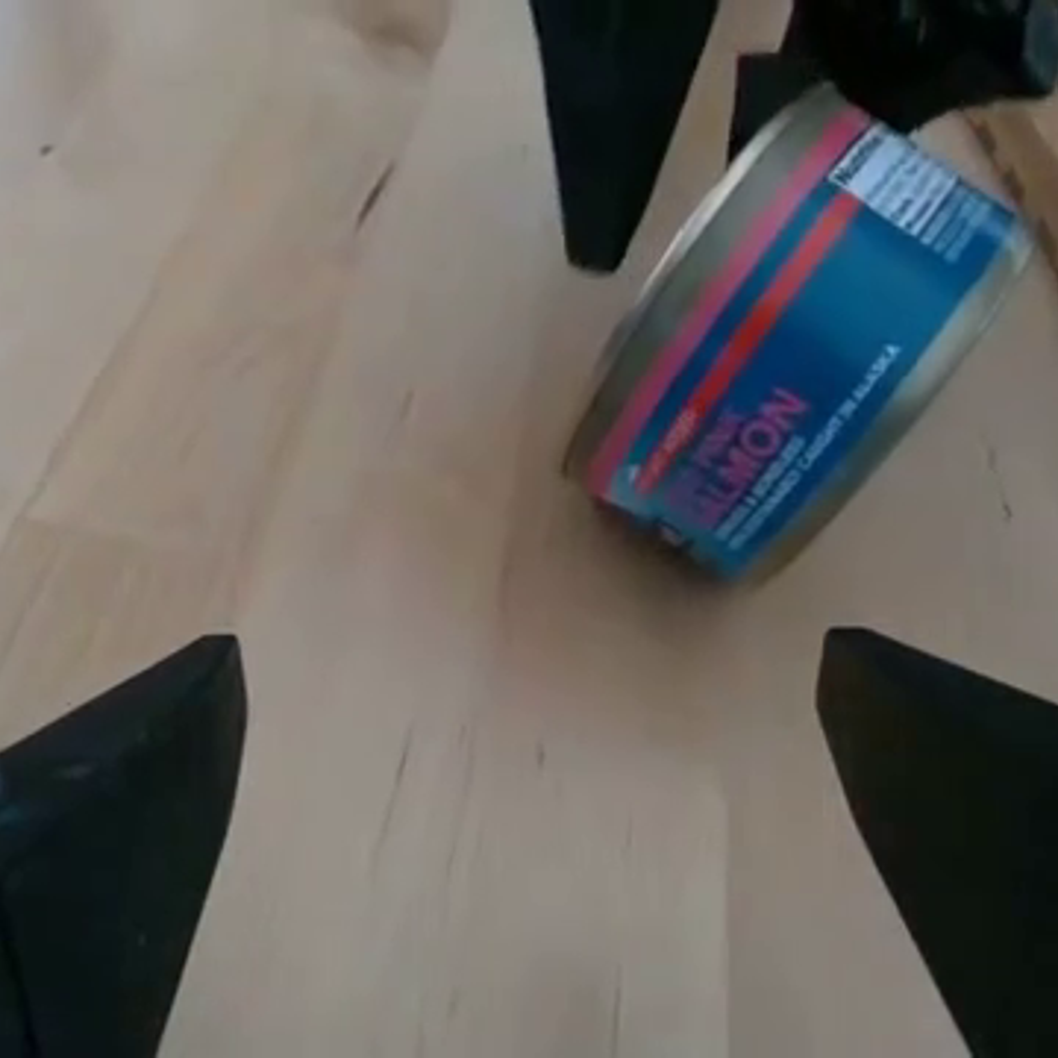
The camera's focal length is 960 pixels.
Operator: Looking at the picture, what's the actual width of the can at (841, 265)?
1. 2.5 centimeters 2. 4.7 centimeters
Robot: 2. 4.7 centimeters
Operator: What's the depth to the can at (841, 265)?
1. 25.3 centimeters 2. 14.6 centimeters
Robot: 2. 14.6 centimeters
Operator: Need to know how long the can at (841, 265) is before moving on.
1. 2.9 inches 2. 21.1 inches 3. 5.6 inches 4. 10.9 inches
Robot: 1. 2.9 inches
